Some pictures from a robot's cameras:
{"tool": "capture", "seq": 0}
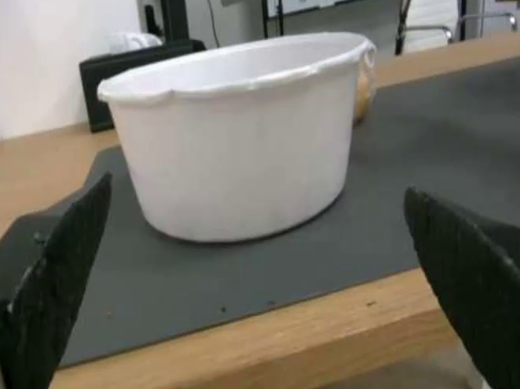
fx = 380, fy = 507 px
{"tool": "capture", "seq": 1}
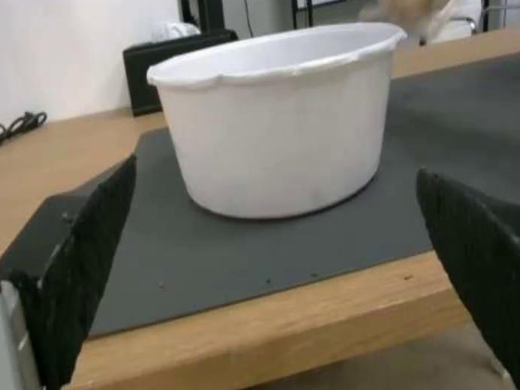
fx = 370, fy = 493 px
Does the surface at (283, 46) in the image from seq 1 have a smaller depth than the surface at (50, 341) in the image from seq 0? no
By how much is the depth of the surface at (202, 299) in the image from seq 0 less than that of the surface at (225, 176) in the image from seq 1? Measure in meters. 0.038 meters
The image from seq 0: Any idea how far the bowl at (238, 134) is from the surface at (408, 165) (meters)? 0.197 meters
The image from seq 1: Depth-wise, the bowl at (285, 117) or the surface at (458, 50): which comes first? the bowl at (285, 117)
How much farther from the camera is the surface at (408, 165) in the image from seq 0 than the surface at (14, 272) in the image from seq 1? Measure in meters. 0.294 meters
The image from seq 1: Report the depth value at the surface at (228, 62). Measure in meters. 0.429 meters
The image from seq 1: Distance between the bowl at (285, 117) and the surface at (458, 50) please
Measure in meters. 0.660 meters
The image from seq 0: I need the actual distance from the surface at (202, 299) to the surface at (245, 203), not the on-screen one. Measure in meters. 0.060 meters
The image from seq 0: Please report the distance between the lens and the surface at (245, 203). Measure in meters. 0.268 meters
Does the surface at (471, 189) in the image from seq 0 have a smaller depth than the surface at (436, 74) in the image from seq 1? yes
